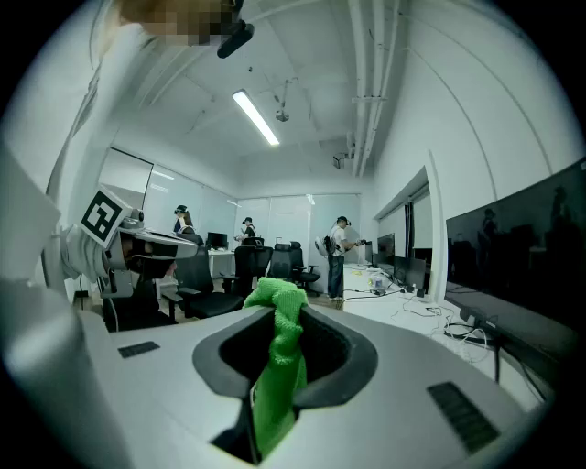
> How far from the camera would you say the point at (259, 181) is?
3.95 metres
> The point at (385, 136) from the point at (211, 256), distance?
4.00 metres
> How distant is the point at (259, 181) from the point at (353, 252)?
3.23 metres
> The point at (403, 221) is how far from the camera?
1.60 metres
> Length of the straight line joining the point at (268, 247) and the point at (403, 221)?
1.89 metres
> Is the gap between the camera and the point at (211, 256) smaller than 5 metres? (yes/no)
yes
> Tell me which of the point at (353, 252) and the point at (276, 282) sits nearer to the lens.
the point at (276, 282)
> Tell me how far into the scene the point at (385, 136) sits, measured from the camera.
1.66 metres
